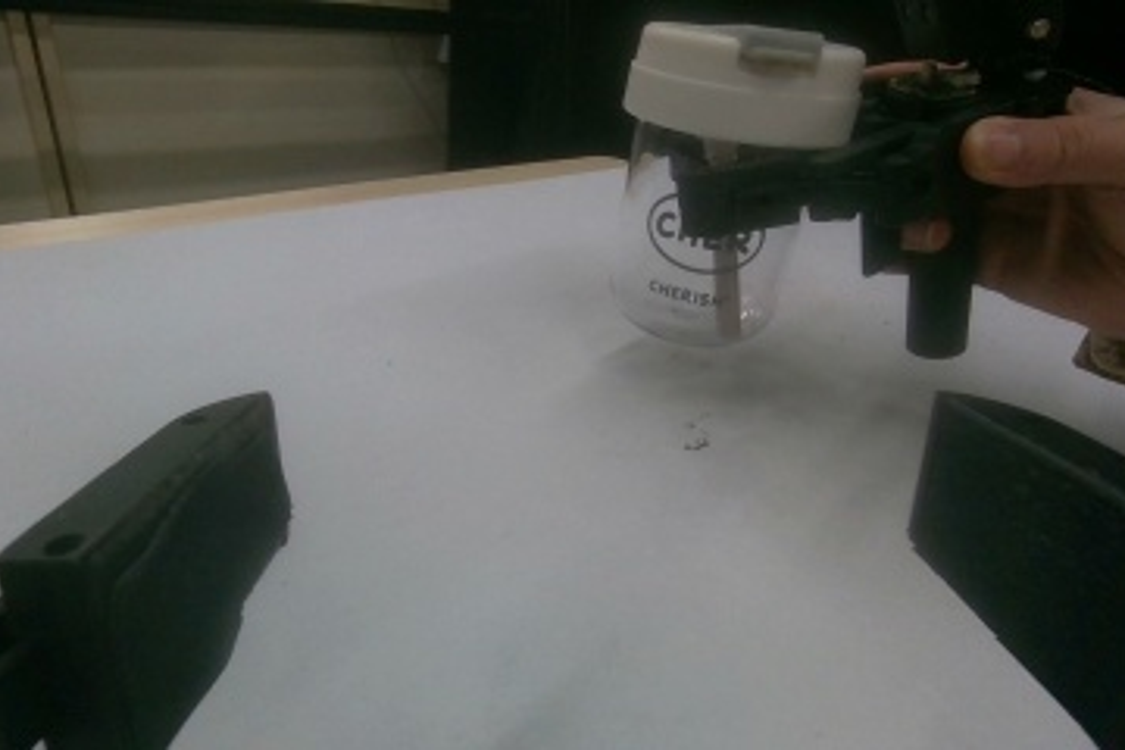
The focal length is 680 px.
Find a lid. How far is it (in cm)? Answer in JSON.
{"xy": [742, 82], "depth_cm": 21.8}
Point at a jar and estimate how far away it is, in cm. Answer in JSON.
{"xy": [701, 254], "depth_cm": 25.6}
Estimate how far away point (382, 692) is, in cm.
16.4
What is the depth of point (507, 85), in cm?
150.8
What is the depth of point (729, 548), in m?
0.221
